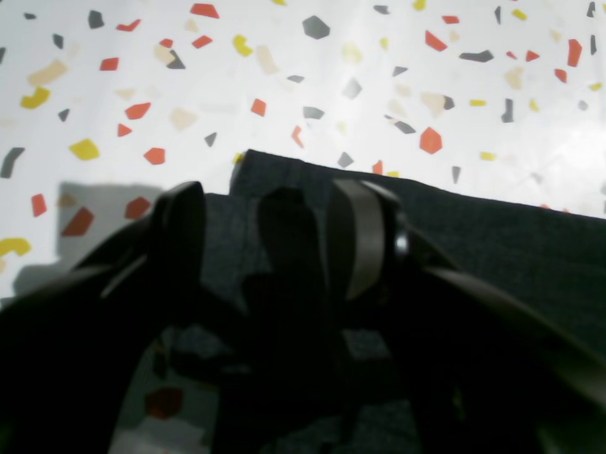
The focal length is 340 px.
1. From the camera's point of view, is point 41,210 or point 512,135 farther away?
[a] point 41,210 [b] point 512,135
[b] point 512,135
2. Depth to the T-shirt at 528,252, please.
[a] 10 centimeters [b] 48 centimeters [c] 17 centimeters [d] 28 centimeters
[c] 17 centimeters
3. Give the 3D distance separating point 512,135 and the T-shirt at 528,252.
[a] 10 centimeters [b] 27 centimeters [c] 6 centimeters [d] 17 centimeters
[c] 6 centimeters
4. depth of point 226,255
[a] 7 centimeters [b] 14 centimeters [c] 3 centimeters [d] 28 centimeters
[b] 14 centimeters
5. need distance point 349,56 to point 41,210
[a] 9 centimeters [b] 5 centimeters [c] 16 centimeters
[c] 16 centimeters
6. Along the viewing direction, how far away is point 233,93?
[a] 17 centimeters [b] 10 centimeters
[a] 17 centimeters
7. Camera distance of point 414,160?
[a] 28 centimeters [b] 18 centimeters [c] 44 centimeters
[b] 18 centimeters
